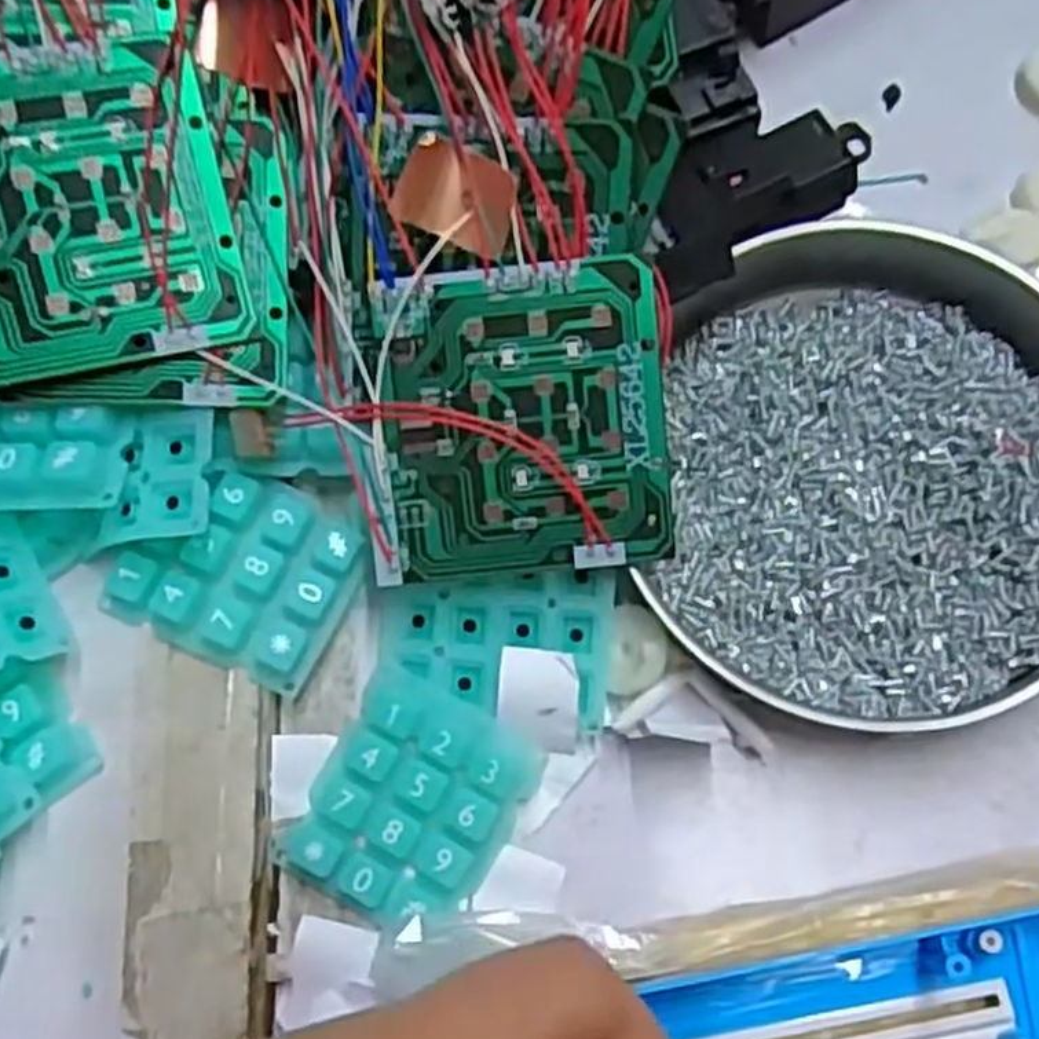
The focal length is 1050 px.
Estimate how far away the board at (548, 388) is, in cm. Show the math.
Edges: (526, 267), (526, 572)
Real size ≈ 7.3 cm
Apparent size = 572 − 267 = 305 px
Distance from the camera = focal length × real size / apparent size = 1050 × 7.3 / 305 = 25.1 cm
